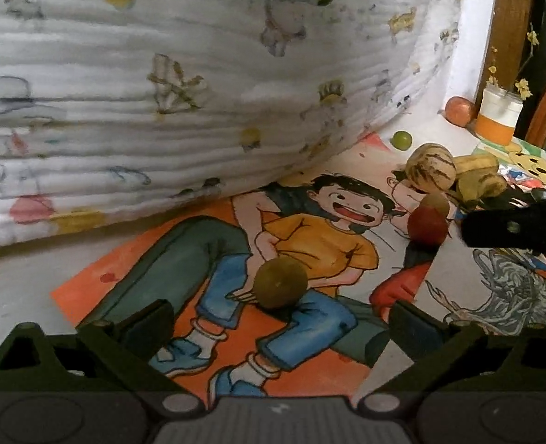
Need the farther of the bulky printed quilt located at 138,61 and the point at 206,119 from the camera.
The point at 206,119
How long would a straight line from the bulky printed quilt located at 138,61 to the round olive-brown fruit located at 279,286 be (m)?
Around 0.127 m
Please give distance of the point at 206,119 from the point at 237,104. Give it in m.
Around 0.021 m
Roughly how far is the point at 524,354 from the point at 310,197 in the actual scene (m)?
Around 0.223 m
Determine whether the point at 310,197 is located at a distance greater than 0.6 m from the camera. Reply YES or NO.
NO
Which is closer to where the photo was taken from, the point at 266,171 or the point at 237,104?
The point at 237,104
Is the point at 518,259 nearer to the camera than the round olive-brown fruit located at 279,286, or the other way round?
The round olive-brown fruit located at 279,286
